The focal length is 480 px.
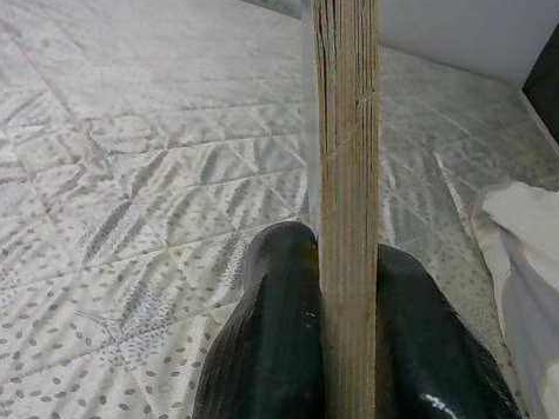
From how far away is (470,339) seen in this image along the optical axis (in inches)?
2.41

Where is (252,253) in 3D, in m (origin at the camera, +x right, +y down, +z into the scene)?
(-0.005, 0.008, 0.089)

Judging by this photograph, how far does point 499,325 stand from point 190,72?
69.4 centimetres

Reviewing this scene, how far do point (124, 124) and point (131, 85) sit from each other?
130mm

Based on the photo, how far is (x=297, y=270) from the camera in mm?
71

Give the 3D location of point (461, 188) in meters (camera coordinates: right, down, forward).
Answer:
(0.325, -0.037, 0.839)

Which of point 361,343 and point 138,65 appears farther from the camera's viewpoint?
point 138,65

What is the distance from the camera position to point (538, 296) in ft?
1.703

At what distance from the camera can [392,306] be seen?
65 millimetres

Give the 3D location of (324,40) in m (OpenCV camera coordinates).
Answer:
(0.006, -0.024, 0.069)

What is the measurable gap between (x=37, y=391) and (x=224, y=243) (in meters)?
0.256

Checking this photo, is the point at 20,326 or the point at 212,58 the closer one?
the point at 20,326

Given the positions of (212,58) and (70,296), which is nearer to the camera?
(70,296)

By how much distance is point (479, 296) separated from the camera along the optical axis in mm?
635

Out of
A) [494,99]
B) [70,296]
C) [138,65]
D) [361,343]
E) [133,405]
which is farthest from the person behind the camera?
[494,99]

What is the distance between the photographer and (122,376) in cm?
43.2

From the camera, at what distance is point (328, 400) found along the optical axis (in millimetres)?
65

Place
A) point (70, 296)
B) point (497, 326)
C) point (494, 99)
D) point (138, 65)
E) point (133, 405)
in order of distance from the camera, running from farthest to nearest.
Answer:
1. point (494, 99)
2. point (138, 65)
3. point (497, 326)
4. point (70, 296)
5. point (133, 405)

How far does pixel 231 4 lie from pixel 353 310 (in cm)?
135.6

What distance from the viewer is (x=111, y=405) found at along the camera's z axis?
0.409m

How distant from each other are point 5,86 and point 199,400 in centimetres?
82.5

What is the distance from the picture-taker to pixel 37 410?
0.394m
